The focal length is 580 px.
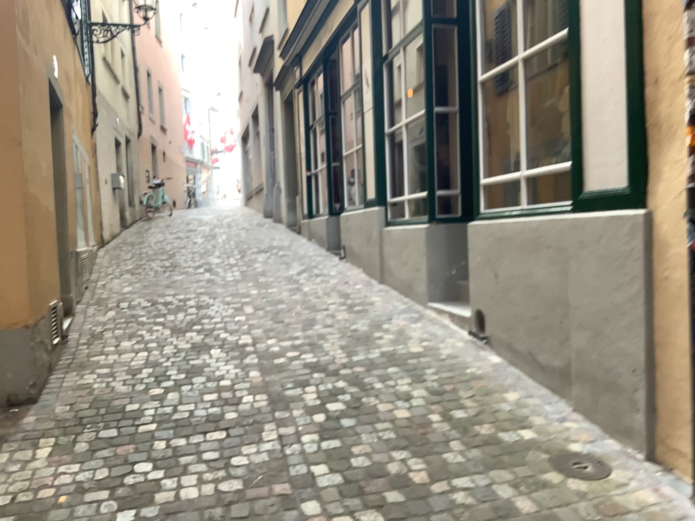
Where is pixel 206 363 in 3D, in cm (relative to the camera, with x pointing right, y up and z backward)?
(-93, -71, -402)

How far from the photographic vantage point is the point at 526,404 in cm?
328

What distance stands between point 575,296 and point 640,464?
891 millimetres

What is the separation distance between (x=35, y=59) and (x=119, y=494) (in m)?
2.80

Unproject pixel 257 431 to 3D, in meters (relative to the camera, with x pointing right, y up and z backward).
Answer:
(-0.43, -0.88, -3.02)

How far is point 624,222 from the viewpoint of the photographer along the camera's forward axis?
108 inches

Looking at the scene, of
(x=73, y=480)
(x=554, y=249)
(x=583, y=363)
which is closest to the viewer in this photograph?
(x=73, y=480)

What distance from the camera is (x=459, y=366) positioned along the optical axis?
3.83m

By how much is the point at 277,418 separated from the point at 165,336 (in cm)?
180

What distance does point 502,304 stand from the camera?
3.96 m

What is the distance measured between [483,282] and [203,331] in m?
2.27

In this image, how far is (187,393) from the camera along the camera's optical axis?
3.52 m

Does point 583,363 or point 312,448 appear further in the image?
point 583,363

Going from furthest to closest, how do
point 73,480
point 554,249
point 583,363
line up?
point 554,249, point 583,363, point 73,480

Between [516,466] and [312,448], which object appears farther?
[312,448]

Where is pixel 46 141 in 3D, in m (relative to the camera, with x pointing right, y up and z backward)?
(-1.99, 0.81, -3.94)

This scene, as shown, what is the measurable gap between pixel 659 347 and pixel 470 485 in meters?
1.06

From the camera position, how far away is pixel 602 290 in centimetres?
293

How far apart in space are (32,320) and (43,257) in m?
0.42

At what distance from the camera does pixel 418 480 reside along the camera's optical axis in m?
2.54

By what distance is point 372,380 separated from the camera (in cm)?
366

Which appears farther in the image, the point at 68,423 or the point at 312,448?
the point at 68,423

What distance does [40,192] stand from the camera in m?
3.88
